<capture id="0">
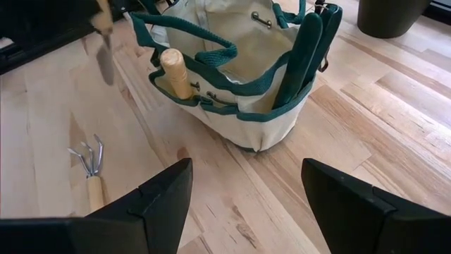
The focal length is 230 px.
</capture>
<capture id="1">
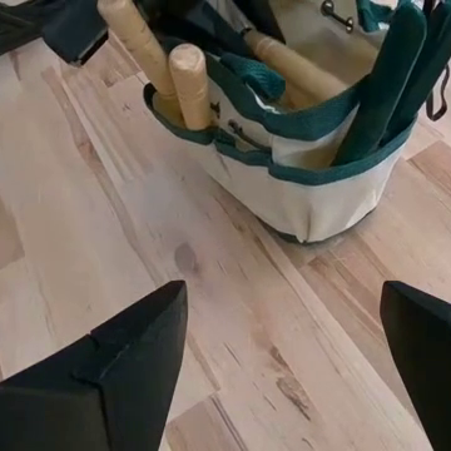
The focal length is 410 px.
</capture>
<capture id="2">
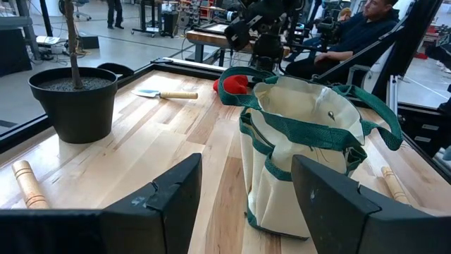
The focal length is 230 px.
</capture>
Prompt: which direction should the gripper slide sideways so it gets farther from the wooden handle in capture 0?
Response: Right.

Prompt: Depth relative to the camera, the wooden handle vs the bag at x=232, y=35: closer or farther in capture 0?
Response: Closer.

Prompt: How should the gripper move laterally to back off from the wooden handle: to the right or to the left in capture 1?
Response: Right.

